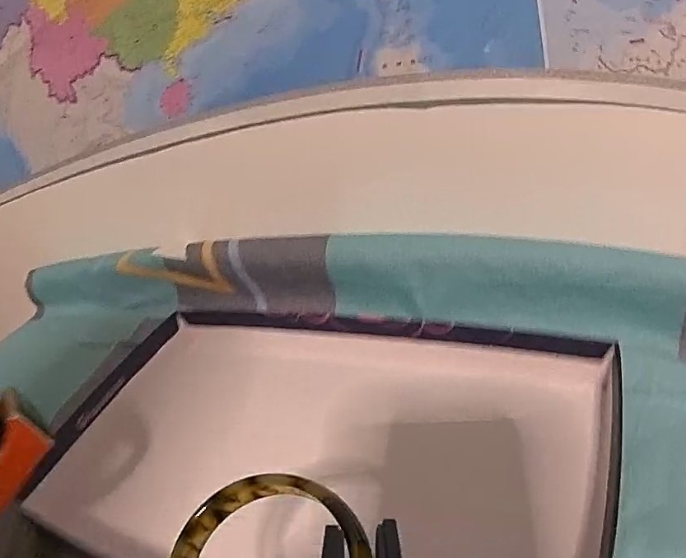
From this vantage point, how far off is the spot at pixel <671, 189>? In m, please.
Relative to the camera, the spot at pixel <671, 189> sits at a depth of 0.268 m.

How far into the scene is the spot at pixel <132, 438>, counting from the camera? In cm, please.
The range from the camera to the spot at pixel <132, 438> is 28.9 cm.

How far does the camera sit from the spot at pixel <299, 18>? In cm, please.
The spot at pixel <299, 18> sits 32.0 cm from the camera.

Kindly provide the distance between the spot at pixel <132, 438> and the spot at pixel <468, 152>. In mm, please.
The estimated distance from the spot at pixel <468, 152> to the spot at pixel <132, 438> is 284 mm.

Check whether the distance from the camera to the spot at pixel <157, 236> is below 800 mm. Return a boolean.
True

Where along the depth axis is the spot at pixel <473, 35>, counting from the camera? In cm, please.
The spot at pixel <473, 35> appears at a camera distance of 28.3 cm.

